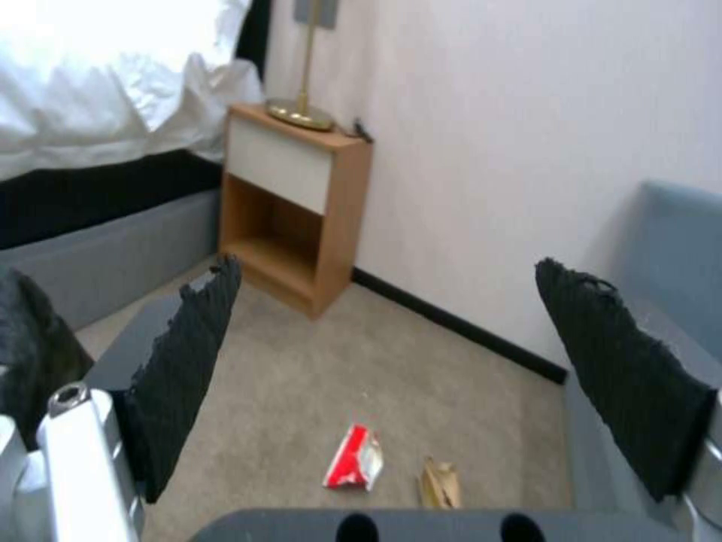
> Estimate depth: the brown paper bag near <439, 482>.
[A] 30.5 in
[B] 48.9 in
[A]
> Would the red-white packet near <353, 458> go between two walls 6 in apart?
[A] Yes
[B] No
[A]
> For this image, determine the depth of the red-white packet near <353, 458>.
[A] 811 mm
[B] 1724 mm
[A]
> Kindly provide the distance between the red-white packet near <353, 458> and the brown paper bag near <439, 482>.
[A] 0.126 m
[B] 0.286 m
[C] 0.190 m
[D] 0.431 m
[C]
